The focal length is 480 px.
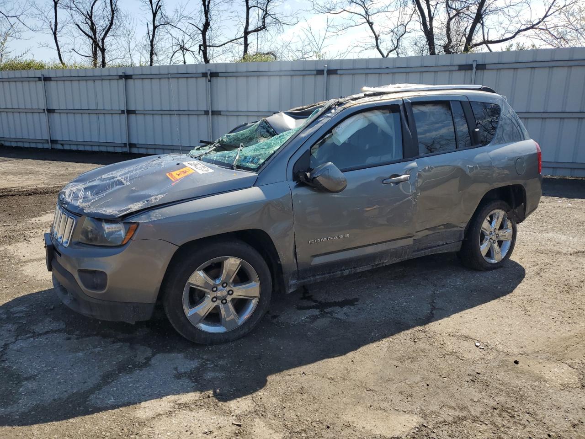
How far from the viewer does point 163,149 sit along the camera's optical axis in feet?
47.1

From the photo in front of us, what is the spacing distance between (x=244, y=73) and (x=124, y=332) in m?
10.3

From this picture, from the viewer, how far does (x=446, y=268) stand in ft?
16.5

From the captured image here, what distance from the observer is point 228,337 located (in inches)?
136

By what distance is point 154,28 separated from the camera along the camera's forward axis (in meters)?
25.0

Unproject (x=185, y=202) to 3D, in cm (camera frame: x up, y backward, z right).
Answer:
(11, -327, -73)

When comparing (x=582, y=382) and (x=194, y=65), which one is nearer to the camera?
(x=582, y=382)

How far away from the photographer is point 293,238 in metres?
3.60

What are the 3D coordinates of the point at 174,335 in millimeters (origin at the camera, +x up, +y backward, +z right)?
(-874, -3590, -888)

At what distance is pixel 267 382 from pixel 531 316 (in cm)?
234

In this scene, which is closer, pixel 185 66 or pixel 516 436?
pixel 516 436

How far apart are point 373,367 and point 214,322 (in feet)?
3.88

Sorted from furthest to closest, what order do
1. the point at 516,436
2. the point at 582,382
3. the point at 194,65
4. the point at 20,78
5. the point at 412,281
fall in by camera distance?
the point at 20,78 → the point at 194,65 → the point at 412,281 → the point at 582,382 → the point at 516,436

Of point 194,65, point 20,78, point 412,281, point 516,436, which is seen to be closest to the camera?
point 516,436

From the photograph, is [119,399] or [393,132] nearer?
[119,399]

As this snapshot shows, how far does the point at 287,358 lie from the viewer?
10.8 ft

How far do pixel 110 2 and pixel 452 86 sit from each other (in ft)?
86.4

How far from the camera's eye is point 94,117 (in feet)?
49.9

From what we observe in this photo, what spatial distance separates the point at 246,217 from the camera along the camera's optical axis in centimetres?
338

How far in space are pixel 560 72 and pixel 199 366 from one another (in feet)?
34.1

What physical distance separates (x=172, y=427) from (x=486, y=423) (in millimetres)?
1725

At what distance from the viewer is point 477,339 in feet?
11.7

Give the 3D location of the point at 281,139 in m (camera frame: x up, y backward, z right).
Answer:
(0.65, -3.92, -0.09)
